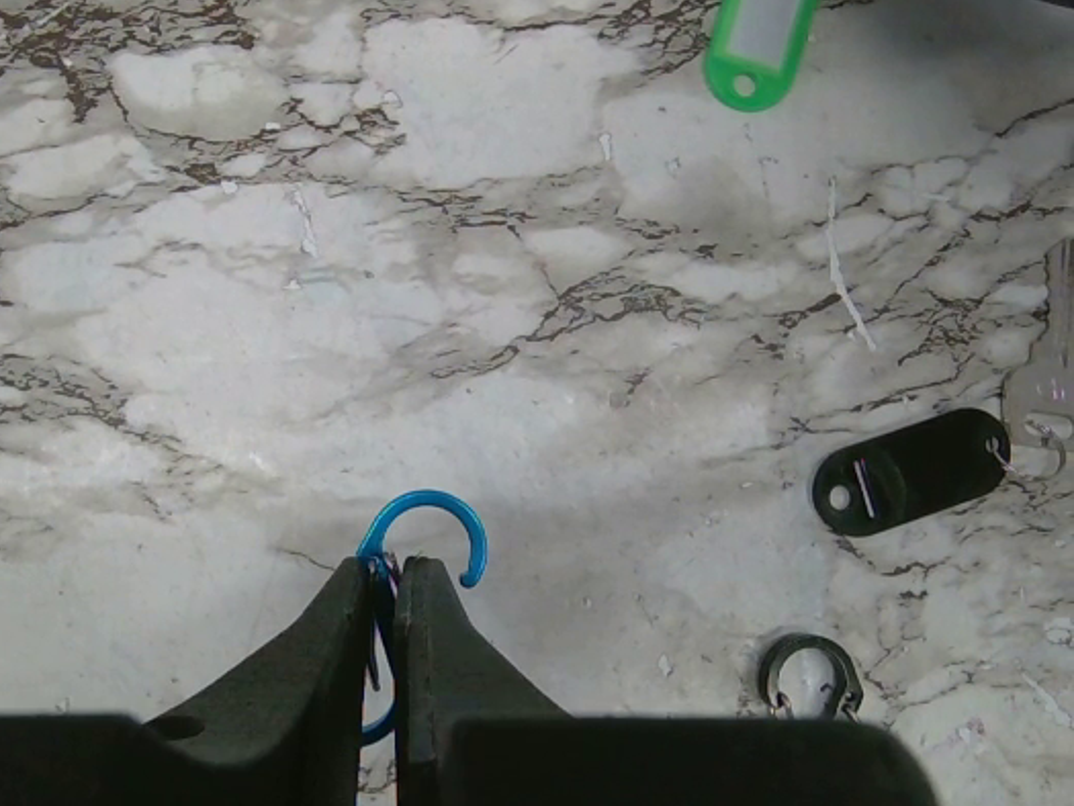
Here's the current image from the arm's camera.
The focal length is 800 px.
Q: need width of the black tag
A: approx. 2.1 centimeters
Q: What distance is the small black carabiner from the camera at?
A: approx. 18.9 centimeters
Q: If you measured straight from the small black carabiner at (811, 680) to the black tag at (911, 467) with a ruler, what would you get?
A: approx. 5.6 centimeters
Q: What is the real-world size of the black tag at its longest?
A: approx. 5.0 centimeters
